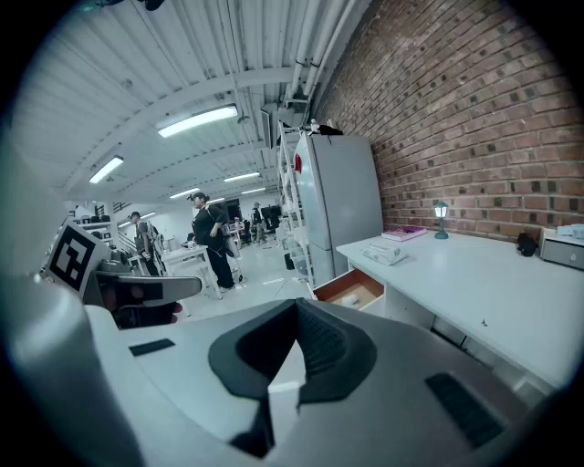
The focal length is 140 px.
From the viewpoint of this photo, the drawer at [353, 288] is 0.74m away.
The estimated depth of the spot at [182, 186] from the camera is 3.52m.
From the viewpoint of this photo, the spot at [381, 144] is 0.88m away.
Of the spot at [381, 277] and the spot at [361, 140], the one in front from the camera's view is the spot at [381, 277].
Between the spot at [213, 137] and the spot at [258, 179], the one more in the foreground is the spot at [213, 137].
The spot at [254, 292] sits 1.87m from the camera.
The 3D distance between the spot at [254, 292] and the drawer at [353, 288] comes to 1.56m.
